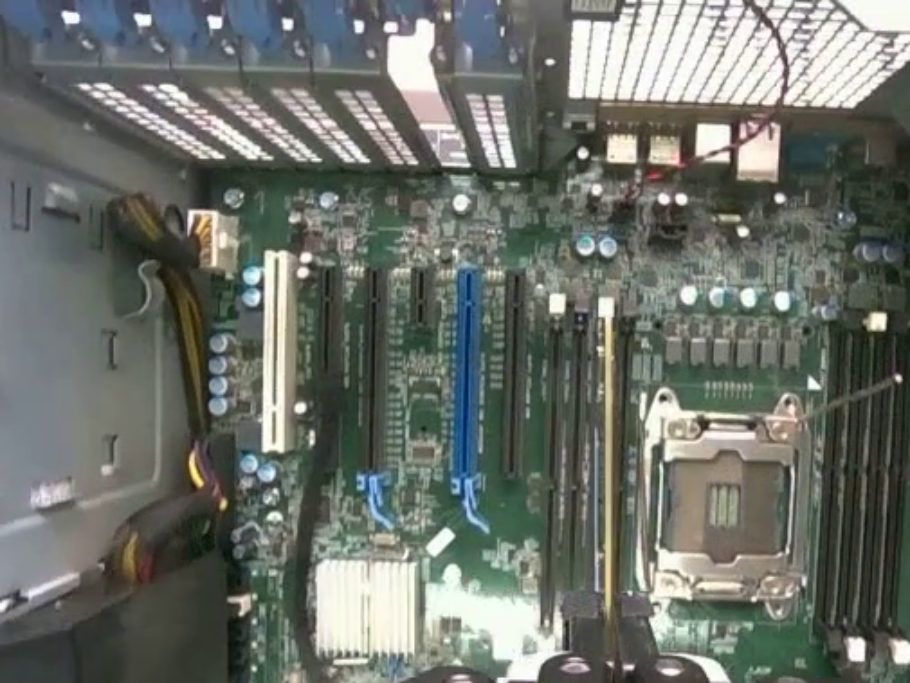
Which of the finned silver heatsink at (x=368, y=604) or the processor socket at (x=721, y=509) would a right-to-left scan of the image pass over first?
the processor socket
Would the centre of the photo get closer to the processor socket at (x=721, y=509) if the processor socket at (x=721, y=509) were nudged slightly rightward?
no
